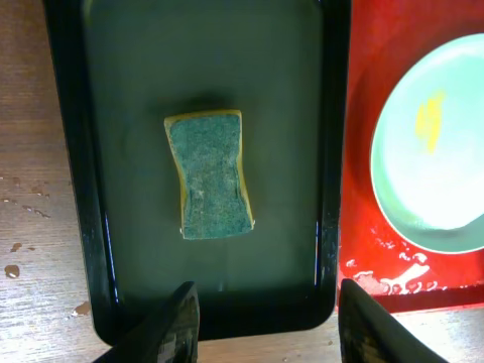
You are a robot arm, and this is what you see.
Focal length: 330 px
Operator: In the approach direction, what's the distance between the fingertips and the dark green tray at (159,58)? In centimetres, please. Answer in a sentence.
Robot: Counting only the direction the gripper points, the dark green tray at (159,58) is ahead of the jaw tips by 18.4 centimetres.
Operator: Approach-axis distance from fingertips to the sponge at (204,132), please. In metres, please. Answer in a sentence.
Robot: The along-axis distance from the fingertips to the sponge at (204,132) works out to 0.153 metres.
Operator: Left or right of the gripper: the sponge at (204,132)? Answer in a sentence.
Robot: From the hand's current position, the sponge at (204,132) is to the left.
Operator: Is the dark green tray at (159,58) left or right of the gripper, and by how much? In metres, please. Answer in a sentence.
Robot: The arm's lateral step to align the jaws with the dark green tray at (159,58) is 0.081 metres to the left.
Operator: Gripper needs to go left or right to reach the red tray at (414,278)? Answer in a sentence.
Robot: The red tray at (414,278) lies to the gripper's right.
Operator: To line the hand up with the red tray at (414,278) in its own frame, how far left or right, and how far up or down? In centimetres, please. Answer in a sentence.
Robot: To line the gripper up with the red tray at (414,278) in its own frame, it should move 14.2 centimetres to the right and 15.5 centimetres down.
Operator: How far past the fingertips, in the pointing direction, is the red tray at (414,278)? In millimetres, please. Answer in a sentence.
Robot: Along the gripper's pointing direction, the red tray at (414,278) lies ahead of the fingertips by 176 millimetres.
